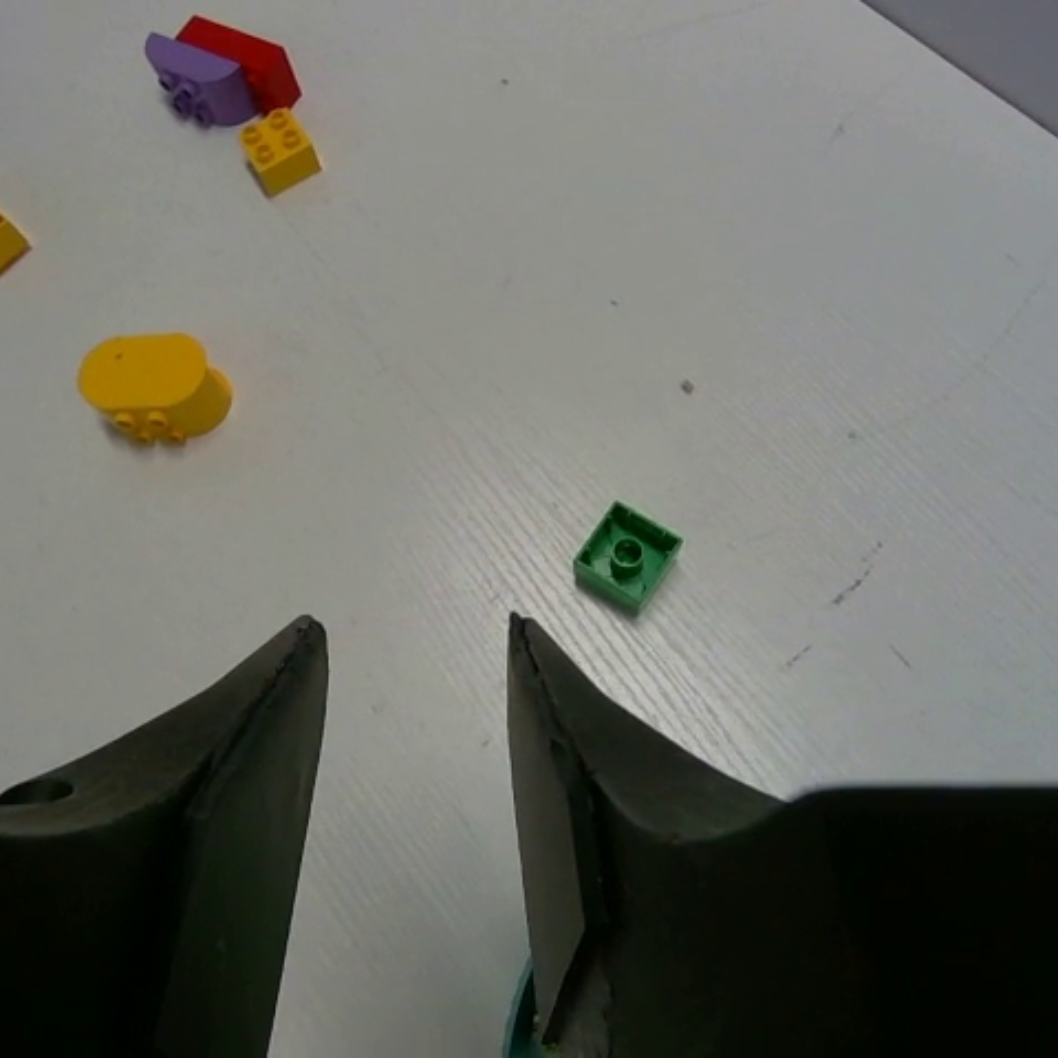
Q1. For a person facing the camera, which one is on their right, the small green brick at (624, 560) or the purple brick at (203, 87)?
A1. The purple brick

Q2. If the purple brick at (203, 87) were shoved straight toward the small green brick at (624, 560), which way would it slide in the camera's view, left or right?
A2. Right

